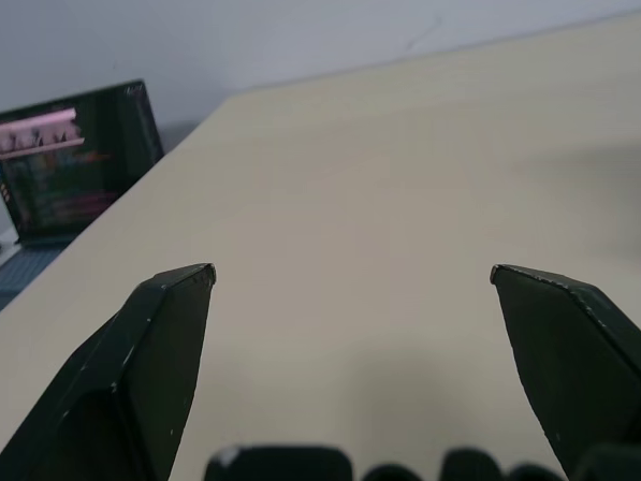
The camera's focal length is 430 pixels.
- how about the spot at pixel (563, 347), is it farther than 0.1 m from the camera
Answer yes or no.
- No.
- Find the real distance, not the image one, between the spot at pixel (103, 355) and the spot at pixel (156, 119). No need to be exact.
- Roughly 0.82 m.
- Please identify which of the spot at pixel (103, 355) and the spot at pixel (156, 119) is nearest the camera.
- The spot at pixel (103, 355).
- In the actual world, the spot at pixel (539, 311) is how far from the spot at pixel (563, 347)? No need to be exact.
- Roughly 0.01 m.
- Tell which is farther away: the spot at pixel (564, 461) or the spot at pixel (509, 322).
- The spot at pixel (509, 322).
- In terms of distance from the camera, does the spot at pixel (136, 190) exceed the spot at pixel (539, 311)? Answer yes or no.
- Yes.
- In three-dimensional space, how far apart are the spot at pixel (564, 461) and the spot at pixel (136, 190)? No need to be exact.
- Roughly 0.47 m.
